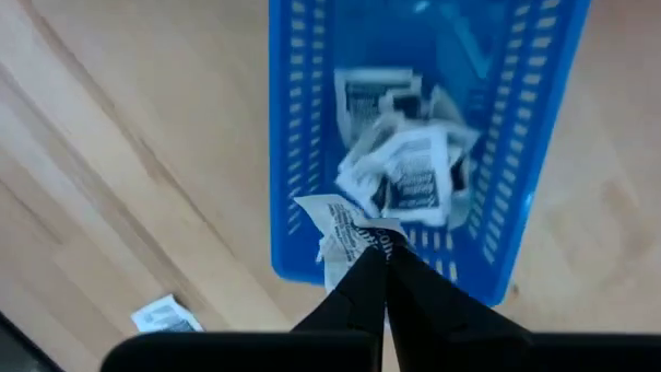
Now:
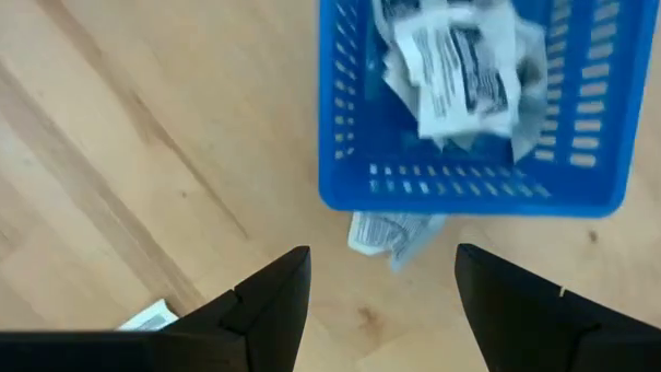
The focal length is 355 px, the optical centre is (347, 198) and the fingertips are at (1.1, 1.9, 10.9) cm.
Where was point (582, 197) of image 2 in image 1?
[481, 284]
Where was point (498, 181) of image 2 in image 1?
[435, 254]
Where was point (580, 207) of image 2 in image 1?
[479, 290]
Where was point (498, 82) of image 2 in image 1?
[431, 184]
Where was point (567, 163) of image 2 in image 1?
[481, 251]
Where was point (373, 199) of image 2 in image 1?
[315, 272]
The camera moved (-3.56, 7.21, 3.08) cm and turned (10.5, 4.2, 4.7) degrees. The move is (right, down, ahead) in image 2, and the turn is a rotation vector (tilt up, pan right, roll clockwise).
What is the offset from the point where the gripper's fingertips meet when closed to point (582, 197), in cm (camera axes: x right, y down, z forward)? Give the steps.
Same point in image 1: (481, 284)
Lens distortion: small
With the camera's turn undone = (481, 284) rotated by (-10.5, -4.2, -4.7) degrees = (469, 343)
Parallax in y = 343 - 197 = 146 px
Pixels from centre = 343 - 198 = 145 px
Depth = (focal length * move down - pixels from centre * move ahead) / parallax = (355 * 7.21 - 145 * 3.08) / 146 = (2559.55 - 446.6) / 146 = 2112.95 / 146 = 14.5 cm
Right of the camera = (x - centre x) * depth / focal length = (582 - 347) * 14.5 / 355 = 9.6 cm
Down from the camera = (y - centre y) * depth / focal length = (197 - 198) * 14.5 / 355 = 0.0 cm
Offset = (right, down, depth) - fingertips = (9.6, 0.0, 14.5) - (1.1, 1.9, 10.9) = (8.5, -1.9, 3.6) cm
Between the fingers? no
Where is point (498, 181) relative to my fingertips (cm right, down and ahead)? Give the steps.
Same point in image 1: (435, 254)
Lens distortion: small
With the camera's turn undone = (435, 254) rotated by (-10.5, -4.2, -4.7) degrees = (418, 315)
Parallax in y = 315 - 181 = 134 px
Pixels from centre = 315 - 198 = 117 px
Depth = (focal length * move down - pixels from centre * move ahead) / parallax = (355 * 7.21 - 117 * 3.08) / 134 = (2559.55 - 360.36) / 134 = 2199.19 / 134 = 16.4 cm
Right of the camera = (x - centre x) * depth / focal length = (498 - 347) * 16.4 / 355 = 7.0 cm
Down from the camera = (y - centre y) * depth / focal length = (181 - 198) * 16.4 / 355 = -0.8 cm
Offset = (right, down, depth) - fingertips = (7.0, -0.8, 16.4) - (1.1, 1.9, 10.9) = (5.9, -2.7, 5.5) cm
Between the fingers? no
